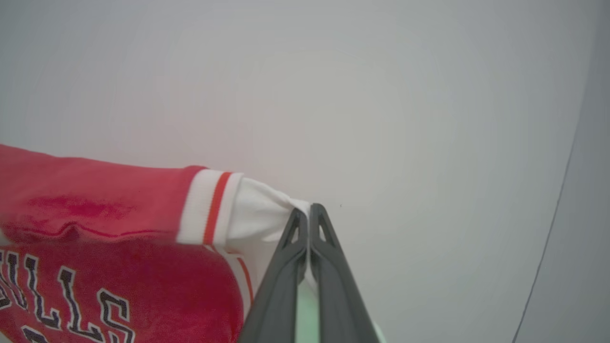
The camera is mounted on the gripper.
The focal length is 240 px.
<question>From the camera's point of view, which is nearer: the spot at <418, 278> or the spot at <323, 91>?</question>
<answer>The spot at <323, 91>.</answer>
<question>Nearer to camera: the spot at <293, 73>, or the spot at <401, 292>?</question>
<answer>The spot at <293, 73>.</answer>
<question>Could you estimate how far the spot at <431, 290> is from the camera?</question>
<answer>0.273 metres.</answer>
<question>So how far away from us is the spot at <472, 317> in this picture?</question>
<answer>0.276 metres.</answer>
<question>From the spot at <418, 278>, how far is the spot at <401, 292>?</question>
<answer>0.026 metres.</answer>
